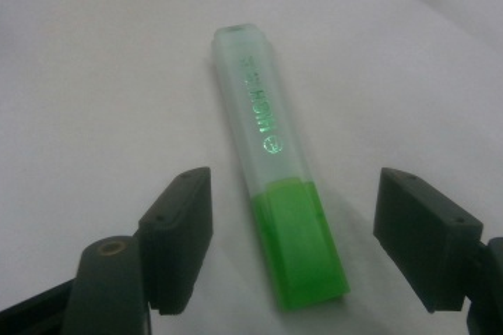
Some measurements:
Prompt: narrower than 0.91 cm, the green highlighter? Answer in JSON.
Response: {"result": false}

Prompt: What is the distance between the camera and the green highlighter, in centimeters? Answer in JSON.
Response: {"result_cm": 10.9}

